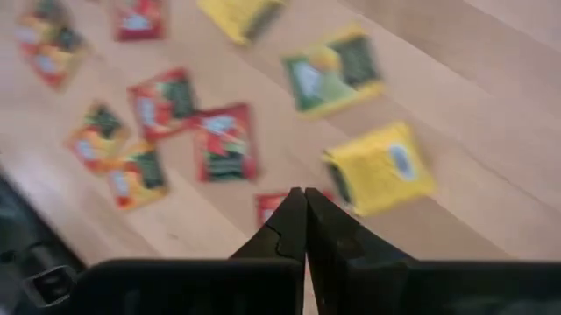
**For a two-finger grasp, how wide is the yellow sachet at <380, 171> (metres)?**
0.076 m

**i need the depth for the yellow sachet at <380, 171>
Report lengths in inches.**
9.7 in

